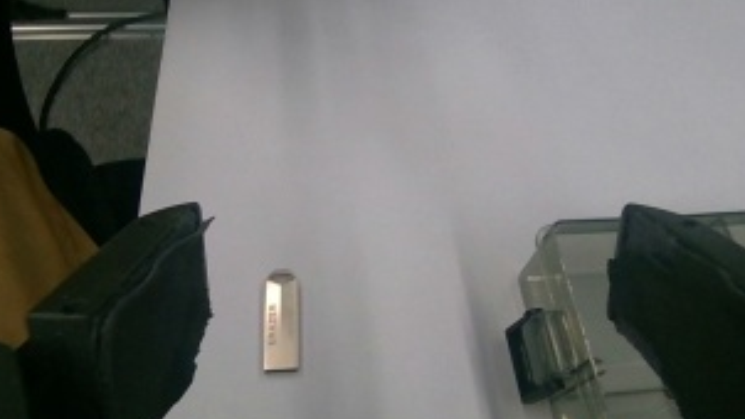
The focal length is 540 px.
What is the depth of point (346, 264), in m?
0.211
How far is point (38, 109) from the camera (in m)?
1.005
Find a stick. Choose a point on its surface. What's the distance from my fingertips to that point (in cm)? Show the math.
Where the fingertips would meet: pixel (406, 238), depth ~ 11.2 cm
Stick: pixel (282, 321), depth ~ 19.7 cm
Forward = object depth - fingertip depth = 19.7 - 11.2 = 8.5 cm
Right of the fingertips ~ -3.9 cm
Down from the fingertips ~ 3.7 cm
Straight-line distance = sqrt(forward**2 + right**2 + down**2) = sqrt(8.5**2 + (-3.9)**2 + 3.7**2) = 10.1 cm
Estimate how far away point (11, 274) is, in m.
0.202
